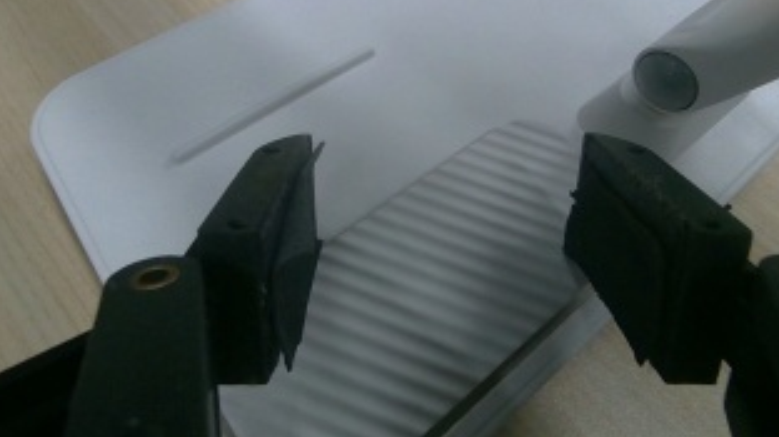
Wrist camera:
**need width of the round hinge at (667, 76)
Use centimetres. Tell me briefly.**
In reality, the round hinge at (667, 76) is 1.4 centimetres wide.

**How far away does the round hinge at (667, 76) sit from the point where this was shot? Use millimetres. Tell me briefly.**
The depth of the round hinge at (667, 76) is 111 millimetres.

